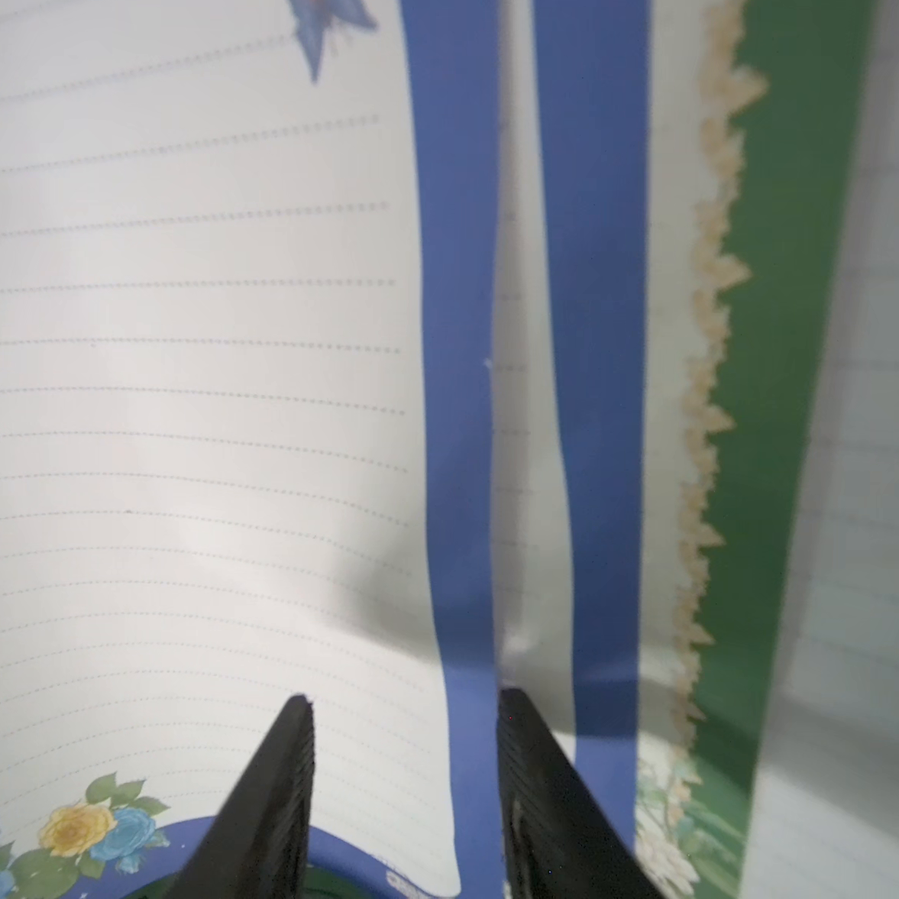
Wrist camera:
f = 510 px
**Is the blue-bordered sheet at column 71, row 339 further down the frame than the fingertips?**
No.

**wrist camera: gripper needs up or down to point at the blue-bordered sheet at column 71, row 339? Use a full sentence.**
Per the wrist feed, pointing the jaws at the blue-bordered sheet at column 71, row 339 needs a move up.

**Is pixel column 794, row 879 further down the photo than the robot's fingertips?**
Yes.

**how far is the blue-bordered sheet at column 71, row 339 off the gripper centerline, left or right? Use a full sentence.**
For the fingers to line up with the blue-bordered sheet at column 71, row 339, the hand should shift 61 mm left.

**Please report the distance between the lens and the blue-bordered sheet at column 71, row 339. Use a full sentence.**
The blue-bordered sheet at column 71, row 339 lies at roughly 94 mm from the camera.

